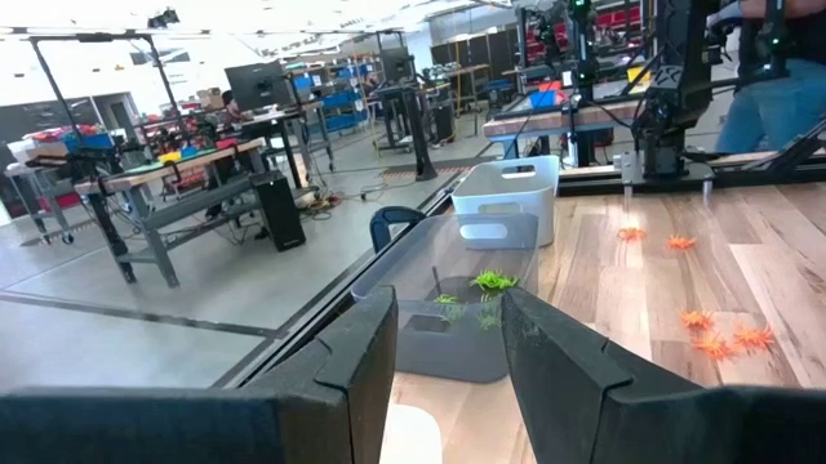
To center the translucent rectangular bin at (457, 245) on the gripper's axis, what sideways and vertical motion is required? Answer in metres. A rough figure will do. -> right 0.04 m, then down 0.14 m
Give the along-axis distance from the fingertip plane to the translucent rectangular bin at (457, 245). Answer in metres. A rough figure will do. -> about 0.42 m
